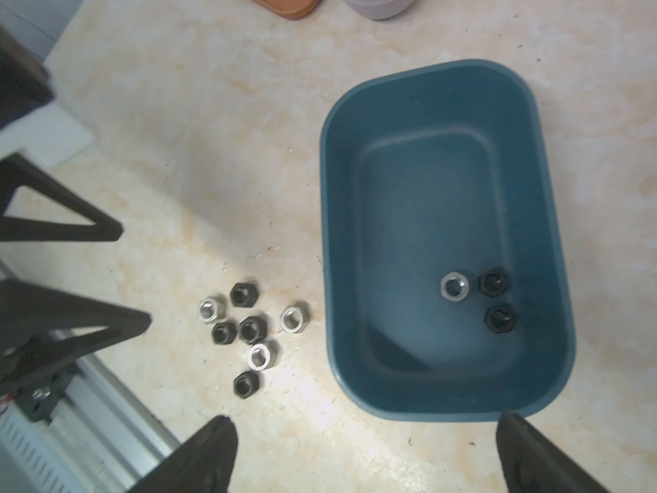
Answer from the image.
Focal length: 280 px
### Is the silver nut near column 295, row 321 inside 120 millimeters of the manipulator's finger tips?
nope

